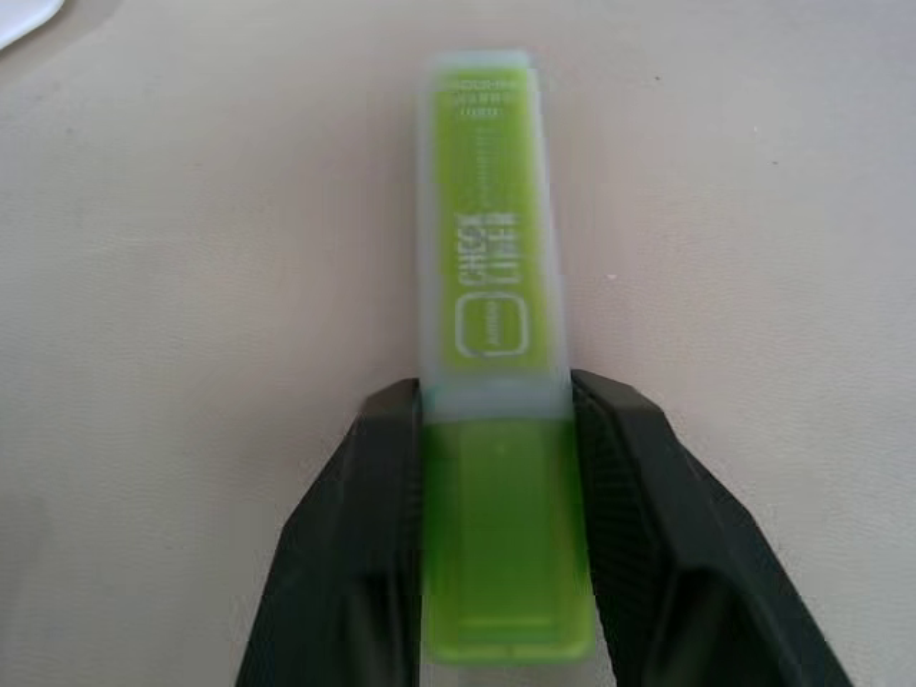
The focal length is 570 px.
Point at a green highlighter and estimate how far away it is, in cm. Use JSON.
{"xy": [507, 587], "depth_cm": 7.7}
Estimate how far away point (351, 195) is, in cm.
11.8
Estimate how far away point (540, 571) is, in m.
0.077
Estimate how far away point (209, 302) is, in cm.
10.9
